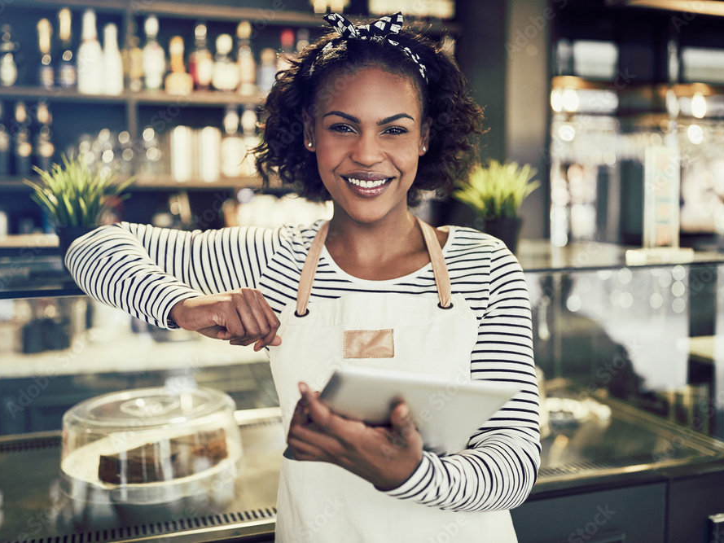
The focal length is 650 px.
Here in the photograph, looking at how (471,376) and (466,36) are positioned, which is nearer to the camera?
(471,376)

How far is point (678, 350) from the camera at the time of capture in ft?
5.40

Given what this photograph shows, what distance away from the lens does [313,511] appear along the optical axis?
1.08 m

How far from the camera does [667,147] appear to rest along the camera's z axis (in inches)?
71.0

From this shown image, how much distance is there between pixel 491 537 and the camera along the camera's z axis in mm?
1070

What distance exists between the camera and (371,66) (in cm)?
108

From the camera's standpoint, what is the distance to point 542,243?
2.01 m

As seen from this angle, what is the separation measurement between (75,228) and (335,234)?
50 cm

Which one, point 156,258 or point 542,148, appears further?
point 542,148

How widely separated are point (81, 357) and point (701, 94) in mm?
3740

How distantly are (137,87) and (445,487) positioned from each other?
260cm

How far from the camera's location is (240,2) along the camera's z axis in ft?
10.4

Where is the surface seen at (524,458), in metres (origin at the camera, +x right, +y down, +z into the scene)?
(0.24, 0.28, 0.96)

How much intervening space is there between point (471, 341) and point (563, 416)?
30.5 inches

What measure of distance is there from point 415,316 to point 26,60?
267cm

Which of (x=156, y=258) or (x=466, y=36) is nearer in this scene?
(x=156, y=258)

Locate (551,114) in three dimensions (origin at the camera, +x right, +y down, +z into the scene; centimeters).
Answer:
(95, -78, 323)

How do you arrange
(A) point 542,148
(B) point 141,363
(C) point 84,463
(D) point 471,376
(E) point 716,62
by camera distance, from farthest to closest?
(E) point 716,62 → (A) point 542,148 → (B) point 141,363 → (C) point 84,463 → (D) point 471,376

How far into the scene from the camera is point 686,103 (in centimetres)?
376

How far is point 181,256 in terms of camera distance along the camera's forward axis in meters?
1.19

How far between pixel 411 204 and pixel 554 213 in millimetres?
2413

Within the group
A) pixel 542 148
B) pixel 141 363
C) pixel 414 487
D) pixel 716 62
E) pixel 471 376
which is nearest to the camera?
pixel 414 487

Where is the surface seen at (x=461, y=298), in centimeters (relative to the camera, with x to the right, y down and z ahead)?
(17, 5, 110)
